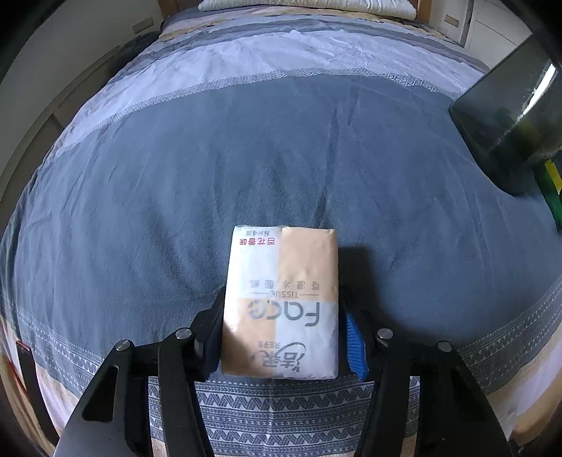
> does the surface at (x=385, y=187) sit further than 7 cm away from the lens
yep
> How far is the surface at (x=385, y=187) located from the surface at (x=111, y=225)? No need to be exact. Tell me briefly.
Just about 19 cm.
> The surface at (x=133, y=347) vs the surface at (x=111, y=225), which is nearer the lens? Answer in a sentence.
The closer one is the surface at (x=133, y=347).
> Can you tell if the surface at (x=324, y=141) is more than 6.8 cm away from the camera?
yep
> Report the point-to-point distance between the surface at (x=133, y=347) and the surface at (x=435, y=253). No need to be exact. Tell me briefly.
approx 16 cm
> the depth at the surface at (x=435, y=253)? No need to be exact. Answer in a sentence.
The surface at (x=435, y=253) sits about 10 cm away.
